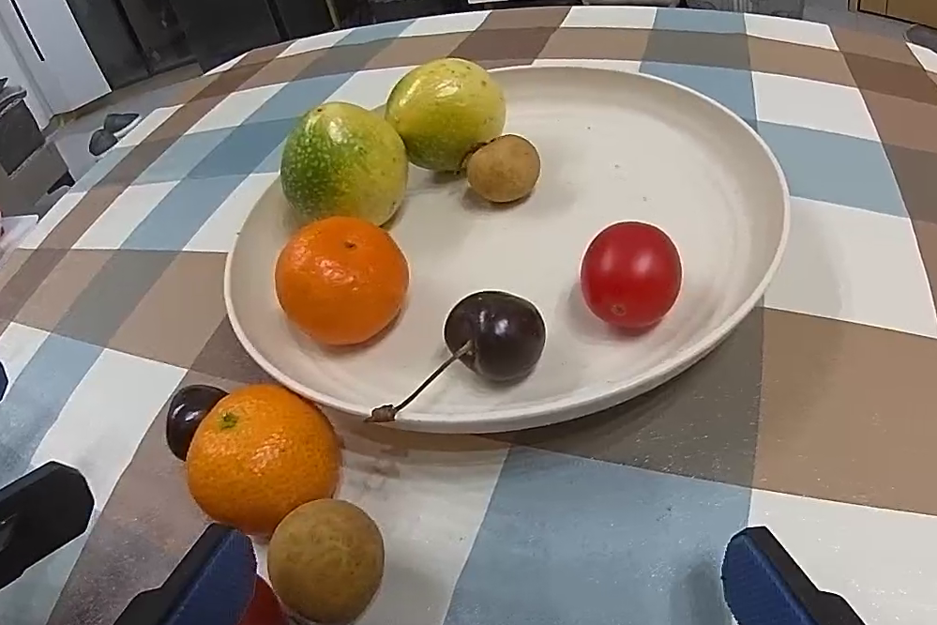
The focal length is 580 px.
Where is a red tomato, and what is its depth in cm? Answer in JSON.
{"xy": [630, 272], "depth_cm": 15.0}
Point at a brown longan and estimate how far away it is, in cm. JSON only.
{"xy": [502, 169], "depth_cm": 20.1}
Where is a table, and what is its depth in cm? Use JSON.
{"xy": [930, 382], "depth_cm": 13.8}
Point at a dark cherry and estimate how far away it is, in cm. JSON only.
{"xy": [496, 335], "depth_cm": 14.9}
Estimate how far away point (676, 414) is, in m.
0.152
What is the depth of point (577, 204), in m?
0.211
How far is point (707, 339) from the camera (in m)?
0.129
